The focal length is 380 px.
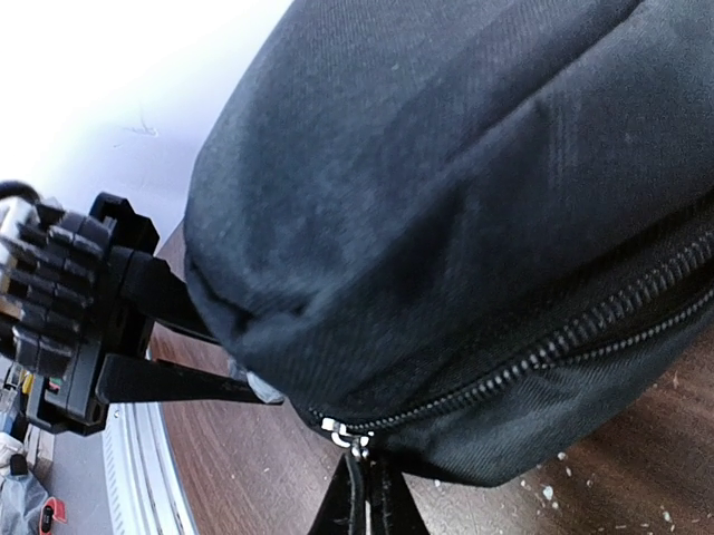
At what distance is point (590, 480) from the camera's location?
0.11m

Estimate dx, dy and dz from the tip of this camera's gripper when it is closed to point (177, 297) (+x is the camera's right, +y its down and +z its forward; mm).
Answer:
(-74, -42, 43)

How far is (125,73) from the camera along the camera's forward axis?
49.5 cm

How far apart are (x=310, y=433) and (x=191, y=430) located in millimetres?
136

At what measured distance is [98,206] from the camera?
127 millimetres

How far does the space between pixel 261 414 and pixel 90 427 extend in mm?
133

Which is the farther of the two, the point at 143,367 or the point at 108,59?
the point at 108,59

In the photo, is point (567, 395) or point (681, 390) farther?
point (681, 390)

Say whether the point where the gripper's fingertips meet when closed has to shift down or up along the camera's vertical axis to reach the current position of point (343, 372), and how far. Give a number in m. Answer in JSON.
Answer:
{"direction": "up", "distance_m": 0.031}

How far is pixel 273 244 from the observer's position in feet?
0.29

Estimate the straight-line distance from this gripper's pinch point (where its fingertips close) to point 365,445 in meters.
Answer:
0.008

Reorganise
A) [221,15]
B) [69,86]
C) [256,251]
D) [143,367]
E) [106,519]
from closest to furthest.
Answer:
[256,251] → [143,367] → [106,519] → [69,86] → [221,15]

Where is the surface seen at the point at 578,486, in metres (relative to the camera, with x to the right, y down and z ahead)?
(0.083, 0.085, 0.112)

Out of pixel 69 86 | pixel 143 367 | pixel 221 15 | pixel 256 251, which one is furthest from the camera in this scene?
pixel 221 15

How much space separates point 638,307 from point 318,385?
0.231 ft

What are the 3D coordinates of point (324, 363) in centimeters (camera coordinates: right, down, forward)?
(-0.8, 2.1, 8.0)

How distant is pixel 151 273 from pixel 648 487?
20.6 centimetres

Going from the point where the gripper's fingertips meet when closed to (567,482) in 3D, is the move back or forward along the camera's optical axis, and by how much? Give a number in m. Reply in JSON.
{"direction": "forward", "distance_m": 0.024}

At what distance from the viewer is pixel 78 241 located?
61 millimetres

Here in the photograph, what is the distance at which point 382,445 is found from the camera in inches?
3.53

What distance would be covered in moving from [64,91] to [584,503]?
77.1 centimetres

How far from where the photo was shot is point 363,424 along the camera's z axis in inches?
3.48

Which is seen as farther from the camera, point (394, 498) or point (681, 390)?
point (681, 390)

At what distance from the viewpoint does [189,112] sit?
581mm

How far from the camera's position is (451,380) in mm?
77

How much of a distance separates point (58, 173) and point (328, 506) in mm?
689

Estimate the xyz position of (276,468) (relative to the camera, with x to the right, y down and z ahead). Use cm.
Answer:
(-5.2, 12.3, 20.2)
